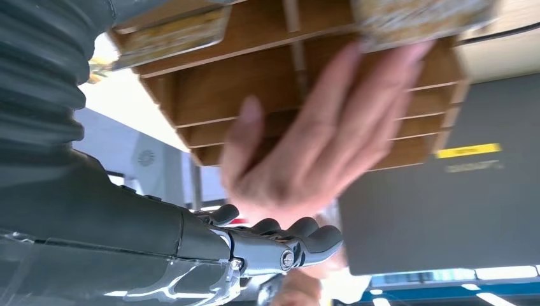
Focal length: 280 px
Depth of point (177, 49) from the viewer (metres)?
0.123 metres
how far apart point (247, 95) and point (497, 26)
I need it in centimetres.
30.3 centimetres
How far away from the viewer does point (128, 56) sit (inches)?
5.3 inches
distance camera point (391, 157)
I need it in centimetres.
25.3 centimetres
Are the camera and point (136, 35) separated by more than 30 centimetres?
No
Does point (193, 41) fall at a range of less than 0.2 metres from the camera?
Yes
